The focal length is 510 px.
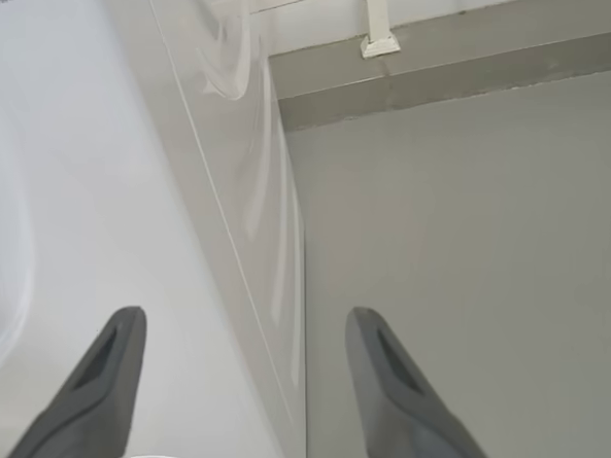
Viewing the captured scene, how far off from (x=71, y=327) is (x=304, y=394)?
0.279 m

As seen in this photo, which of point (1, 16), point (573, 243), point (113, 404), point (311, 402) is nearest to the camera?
point (113, 404)

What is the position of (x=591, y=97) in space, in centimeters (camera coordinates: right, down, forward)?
(45.6, -21.2, 88.3)

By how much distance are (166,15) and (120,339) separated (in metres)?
0.187

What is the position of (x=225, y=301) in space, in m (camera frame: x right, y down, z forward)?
(-0.043, 0.038, 0.265)

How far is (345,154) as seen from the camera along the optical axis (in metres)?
0.887

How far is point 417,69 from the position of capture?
2.988 feet

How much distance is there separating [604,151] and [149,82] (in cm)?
74.5

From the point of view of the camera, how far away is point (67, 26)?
170 mm

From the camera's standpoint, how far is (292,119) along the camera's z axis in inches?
36.84

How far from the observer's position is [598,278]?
1.949ft

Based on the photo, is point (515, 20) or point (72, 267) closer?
point (72, 267)

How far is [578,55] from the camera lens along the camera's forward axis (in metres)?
0.904

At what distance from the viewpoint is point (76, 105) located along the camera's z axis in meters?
0.190

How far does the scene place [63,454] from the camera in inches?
2.51

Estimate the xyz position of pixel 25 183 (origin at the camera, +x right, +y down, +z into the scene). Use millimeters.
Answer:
(-126, -21, 212)

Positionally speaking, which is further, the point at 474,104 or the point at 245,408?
the point at 474,104

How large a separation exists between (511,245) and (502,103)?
36.2cm

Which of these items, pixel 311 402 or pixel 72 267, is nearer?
pixel 72 267

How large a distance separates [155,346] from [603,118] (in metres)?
0.796

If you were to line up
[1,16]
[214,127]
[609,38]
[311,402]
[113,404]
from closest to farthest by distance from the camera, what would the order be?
[113,404]
[1,16]
[214,127]
[311,402]
[609,38]

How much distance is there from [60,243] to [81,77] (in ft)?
0.293

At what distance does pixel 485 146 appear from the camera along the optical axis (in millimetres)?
827
